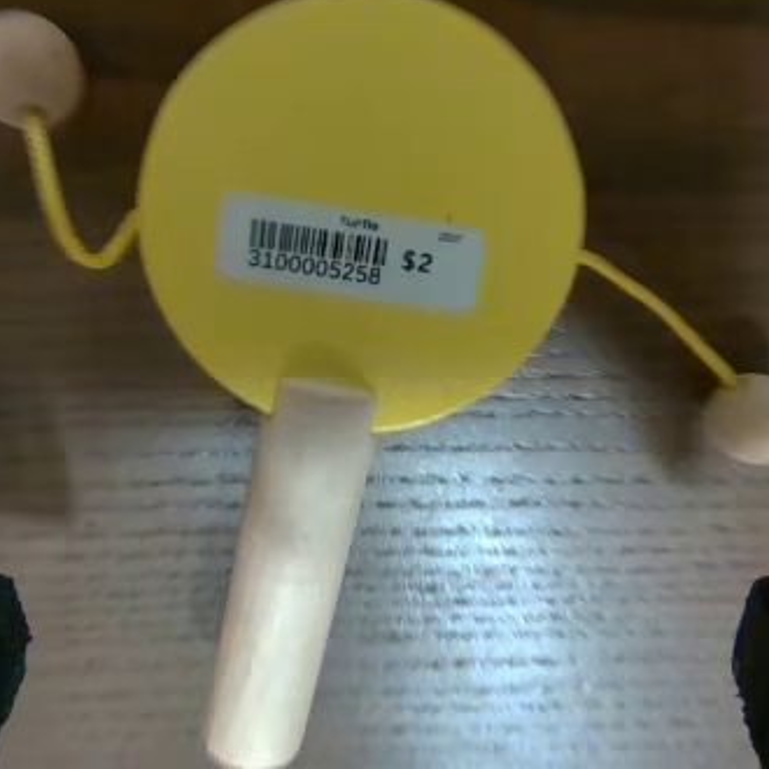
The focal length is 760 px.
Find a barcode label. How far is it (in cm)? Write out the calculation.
Position in the image: (299, 245)
Opposite edges: (220, 233), (481, 273)
Apparent size = √((481 - 220)² + (273 - 233)²) = 264 px
True size ≈ 2.9 cm
Distance from the camera = focal length · true size / apparent size = 760 · 2.9 / 264 = 8.3 cm
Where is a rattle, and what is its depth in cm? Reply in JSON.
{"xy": [355, 220], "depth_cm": 8.3}
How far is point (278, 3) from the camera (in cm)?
8.5
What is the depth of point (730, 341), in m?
0.101
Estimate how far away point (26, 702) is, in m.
0.122
